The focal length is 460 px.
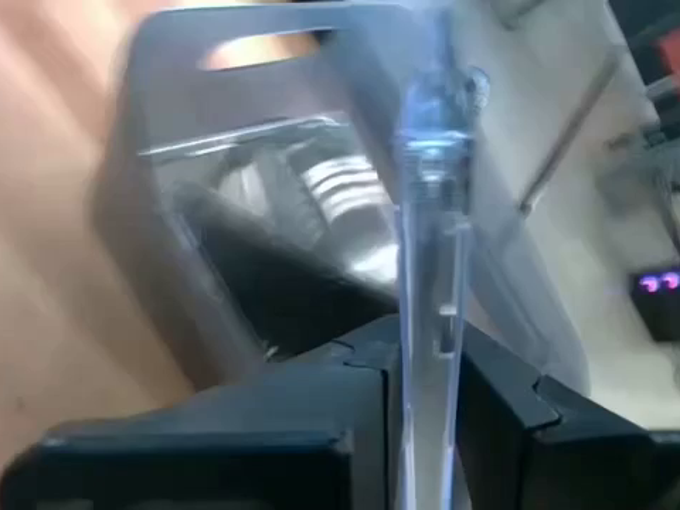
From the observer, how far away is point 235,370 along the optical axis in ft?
0.568

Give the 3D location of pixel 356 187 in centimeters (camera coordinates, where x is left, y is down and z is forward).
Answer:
(-0.8, -3.2, 21.7)

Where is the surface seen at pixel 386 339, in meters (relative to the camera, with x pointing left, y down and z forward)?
(-0.009, 0.016, 0.089)

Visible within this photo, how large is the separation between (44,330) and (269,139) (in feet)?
0.358

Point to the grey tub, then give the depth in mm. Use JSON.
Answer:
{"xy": [179, 184], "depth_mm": 181}

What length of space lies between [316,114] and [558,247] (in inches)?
90.72

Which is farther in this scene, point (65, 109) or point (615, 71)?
point (615, 71)

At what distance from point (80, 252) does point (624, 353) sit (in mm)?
2767

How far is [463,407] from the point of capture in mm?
82

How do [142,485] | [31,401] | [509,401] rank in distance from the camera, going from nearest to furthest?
[142,485]
[509,401]
[31,401]

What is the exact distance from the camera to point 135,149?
17.8 centimetres

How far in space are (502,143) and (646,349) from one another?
1541mm

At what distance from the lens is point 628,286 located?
8.588 feet

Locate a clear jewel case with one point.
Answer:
(422, 169)

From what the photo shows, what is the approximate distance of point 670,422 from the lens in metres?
2.451

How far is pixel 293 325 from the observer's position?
189mm

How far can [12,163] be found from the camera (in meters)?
0.156

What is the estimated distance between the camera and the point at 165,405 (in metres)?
0.163

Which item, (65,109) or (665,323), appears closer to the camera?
(65,109)
